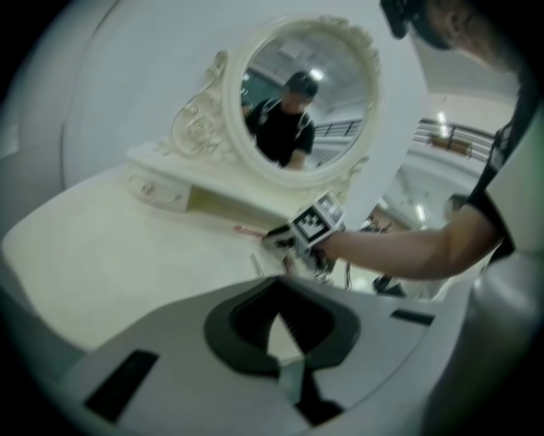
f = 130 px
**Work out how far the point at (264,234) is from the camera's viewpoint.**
Its depth is about 37.1 cm.

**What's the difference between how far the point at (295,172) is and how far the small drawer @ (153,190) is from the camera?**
The point at (295,172) is 20.7 cm farther back.

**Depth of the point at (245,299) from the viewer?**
7.1 cm, roughly.

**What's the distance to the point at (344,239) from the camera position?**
Maybe 22.2 cm.

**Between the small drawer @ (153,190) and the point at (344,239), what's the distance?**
Roughly 40.6 cm in a straight line.

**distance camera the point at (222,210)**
Roughly 37.9 cm from the viewpoint.

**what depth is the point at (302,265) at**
Estimated at 34.5 cm.

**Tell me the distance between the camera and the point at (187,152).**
30.6 cm or so.

